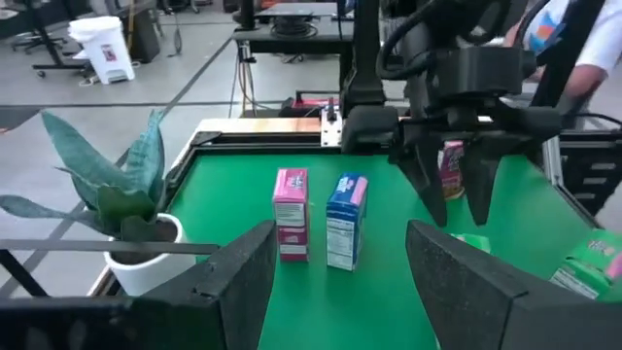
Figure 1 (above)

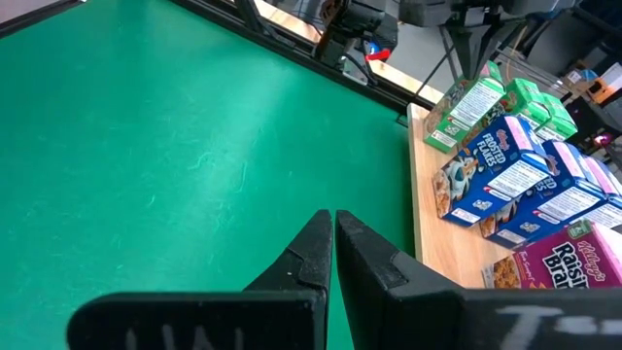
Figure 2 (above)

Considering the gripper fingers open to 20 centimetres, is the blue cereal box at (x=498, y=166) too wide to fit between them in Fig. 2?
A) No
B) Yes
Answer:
A)
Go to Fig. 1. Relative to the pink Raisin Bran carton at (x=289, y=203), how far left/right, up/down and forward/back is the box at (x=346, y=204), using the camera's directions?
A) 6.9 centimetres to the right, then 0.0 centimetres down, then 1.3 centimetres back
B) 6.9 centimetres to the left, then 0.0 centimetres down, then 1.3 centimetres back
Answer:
A)
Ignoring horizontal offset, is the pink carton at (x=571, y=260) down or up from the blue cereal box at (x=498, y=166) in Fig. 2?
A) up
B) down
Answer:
B)
